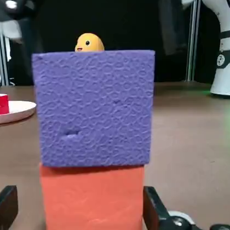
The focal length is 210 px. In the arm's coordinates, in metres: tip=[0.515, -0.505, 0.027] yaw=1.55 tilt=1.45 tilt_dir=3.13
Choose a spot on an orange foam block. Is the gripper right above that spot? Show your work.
Orange foam block: at (92, 205)
Where the gripper would land: (83, 221)
Offset right in the picture: about 0.009 m
Offset up in the picture: about -0.030 m, after correcting for the viewing angle (in raw pixels, the point is above the landing spot)
Picture right, in the arm's axes = (cos(yaw), sin(yaw)) = (cos(1.55), sin(1.55)) = (0.021, 1.000)
Picture up, in the arm's axes = (-sin(yaw), cos(yaw)) = (-1.000, 0.021)
Move = offset right * picture right + offset up * picture up = 0.009 * (0.021, 1.000) + (-0.030) * (-1.000, 0.021) = (0.030, 0.008) m
Goal = tip + move = (0.515, -0.505) + (0.030, 0.008) = (0.545, -0.497) m
Length of the move = sqrt(0.030^2 + 0.008^2) = 0.031 m
Lined up (within 0.02 m)? 0.031 >= 0.02, so no
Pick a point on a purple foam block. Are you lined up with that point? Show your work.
Purple foam block: at (94, 109)
Where the gripper would land: (83, 221)
Offset right in the picture: about 0.013 m
Offset up in the picture: about -0.033 m, after correcting for the viewing angle (in raw pixels, the point is above the landing spot)
Picture right, in the arm's axes = (cos(yaw), sin(yaw)) = (cos(1.55), sin(1.55)) = (0.021, 1.000)
Picture up, in the arm's axes = (-sin(yaw), cos(yaw)) = (-1.000, 0.021)
Move = offset right * picture right + offset up * picture up = 0.013 * (0.021, 1.000) + (-0.033) * (-1.000, 0.021) = (0.033, 0.012) m
Goal = tip + move = (0.515, -0.505) + (0.033, 0.012) = (0.548, -0.493) m
Length of the move = sqrt(0.033^2 + 0.012^2) = 0.035 m
Lined up (within 0.02 m)? 0.035 >= 0.02, so no
